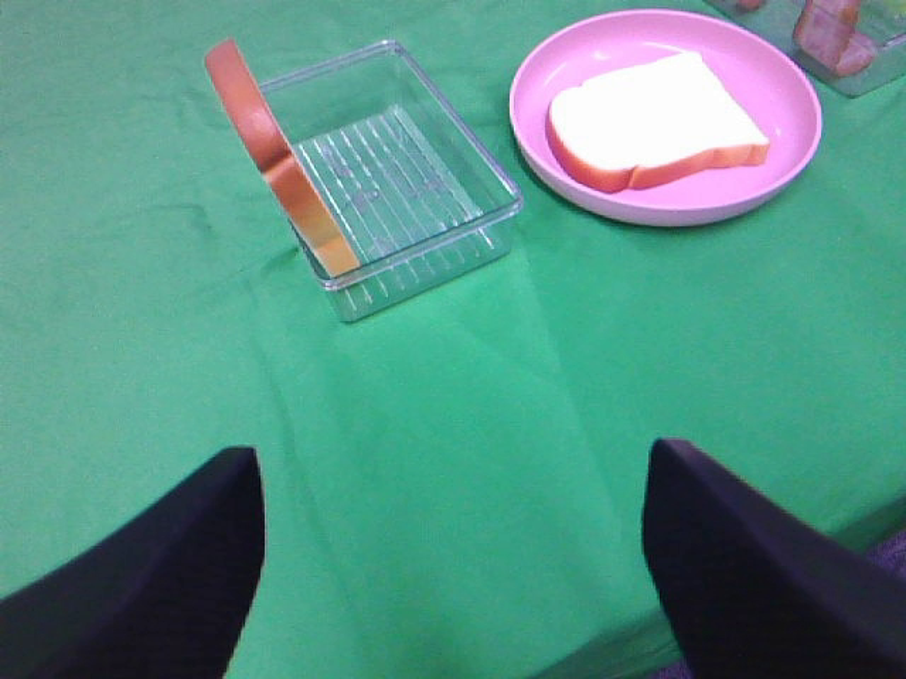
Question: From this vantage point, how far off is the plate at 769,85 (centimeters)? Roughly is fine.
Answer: about 51 cm

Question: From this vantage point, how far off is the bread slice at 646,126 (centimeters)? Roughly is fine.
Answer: about 48 cm

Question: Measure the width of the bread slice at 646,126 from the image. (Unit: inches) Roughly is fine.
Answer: about 5 in

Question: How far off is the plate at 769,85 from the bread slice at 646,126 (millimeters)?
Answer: about 108 mm

